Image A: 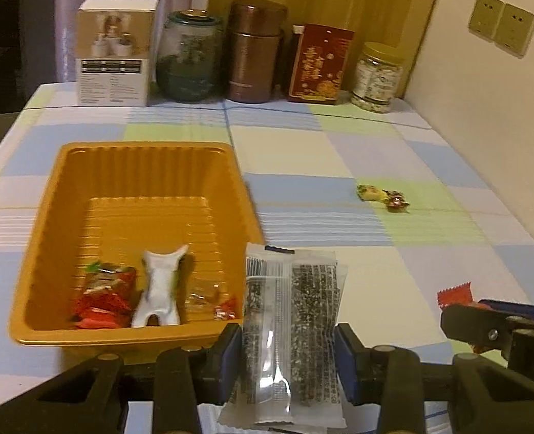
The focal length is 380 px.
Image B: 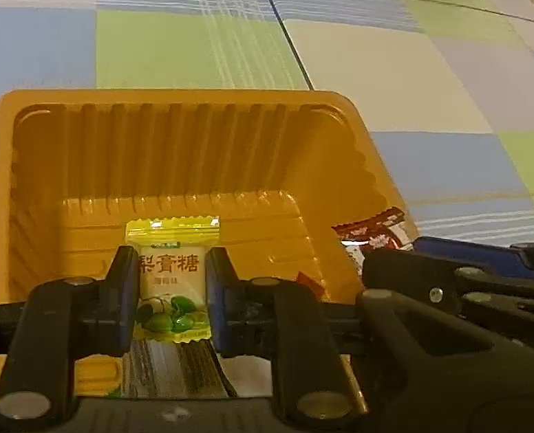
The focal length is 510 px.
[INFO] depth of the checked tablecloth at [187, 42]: 0.409 m.
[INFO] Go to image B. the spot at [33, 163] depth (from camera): 0.249 m.
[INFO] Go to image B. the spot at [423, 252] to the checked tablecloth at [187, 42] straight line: 0.298 m.
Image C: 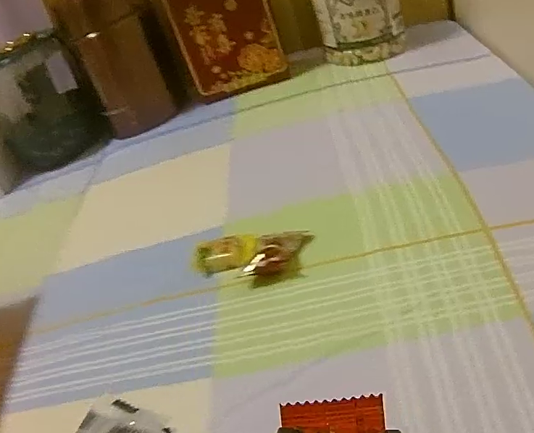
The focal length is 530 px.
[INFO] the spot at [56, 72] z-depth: 0.615 m.
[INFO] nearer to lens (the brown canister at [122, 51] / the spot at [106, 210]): The spot at [106, 210].
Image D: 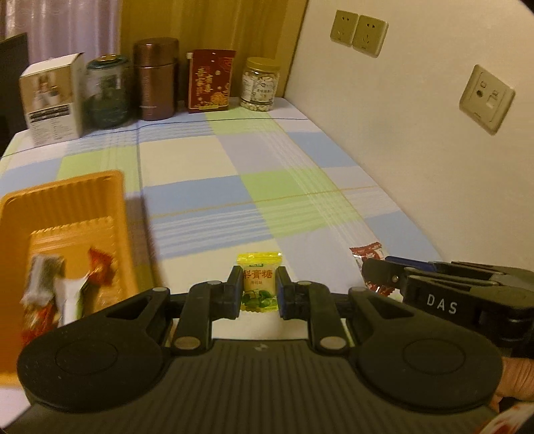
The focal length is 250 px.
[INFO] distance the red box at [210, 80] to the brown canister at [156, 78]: 0.131 m.
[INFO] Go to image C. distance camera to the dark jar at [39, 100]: 0.611 m.
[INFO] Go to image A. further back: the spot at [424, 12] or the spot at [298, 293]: The spot at [424, 12].
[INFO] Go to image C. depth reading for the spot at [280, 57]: 0.610 m.
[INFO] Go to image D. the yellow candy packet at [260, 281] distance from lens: 0.148 m.
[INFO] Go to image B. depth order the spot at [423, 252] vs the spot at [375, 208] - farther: The spot at [375, 208].
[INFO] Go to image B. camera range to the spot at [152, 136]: 0.281 m.
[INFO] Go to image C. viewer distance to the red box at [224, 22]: 0.584 m.
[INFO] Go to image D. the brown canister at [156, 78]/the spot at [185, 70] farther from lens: The spot at [185, 70].
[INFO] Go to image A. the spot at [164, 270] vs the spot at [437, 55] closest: The spot at [164, 270].
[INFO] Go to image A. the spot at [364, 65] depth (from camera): 0.754 m.
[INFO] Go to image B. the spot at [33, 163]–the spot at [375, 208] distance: 0.187 m.
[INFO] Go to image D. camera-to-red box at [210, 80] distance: 0.536 m.
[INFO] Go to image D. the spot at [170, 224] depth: 0.339 m.
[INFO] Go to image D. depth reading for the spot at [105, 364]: 0.044 m.
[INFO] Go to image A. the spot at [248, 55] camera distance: 0.669 m.
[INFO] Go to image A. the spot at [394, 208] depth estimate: 0.526 m.
